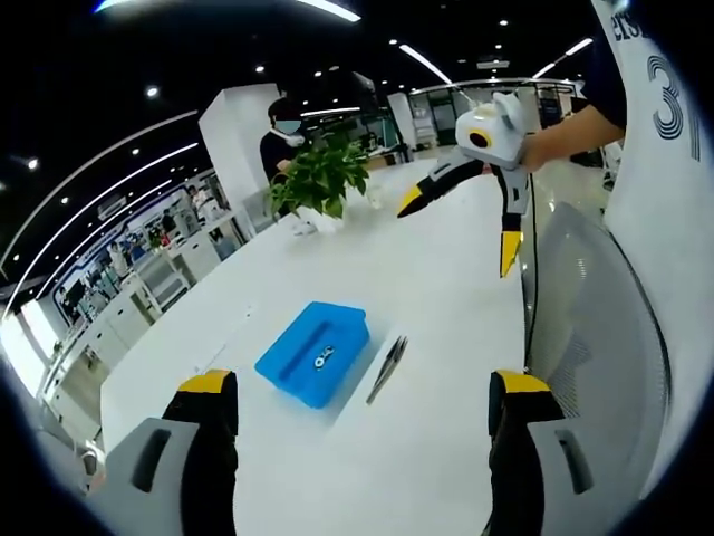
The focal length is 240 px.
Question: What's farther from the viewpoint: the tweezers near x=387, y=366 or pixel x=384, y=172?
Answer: pixel x=384, y=172

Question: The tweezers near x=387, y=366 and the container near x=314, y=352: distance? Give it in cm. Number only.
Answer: 13.7

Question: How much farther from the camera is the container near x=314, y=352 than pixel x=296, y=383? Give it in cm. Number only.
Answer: 5.1

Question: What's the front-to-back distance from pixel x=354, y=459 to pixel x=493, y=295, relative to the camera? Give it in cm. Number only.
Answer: 15.3

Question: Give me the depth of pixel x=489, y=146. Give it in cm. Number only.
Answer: 20.3

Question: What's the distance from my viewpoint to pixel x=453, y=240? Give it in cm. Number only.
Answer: 56.0

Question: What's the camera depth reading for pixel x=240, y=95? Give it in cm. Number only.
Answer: 237.9

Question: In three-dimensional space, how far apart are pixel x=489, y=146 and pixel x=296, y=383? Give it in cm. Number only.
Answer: 42.1

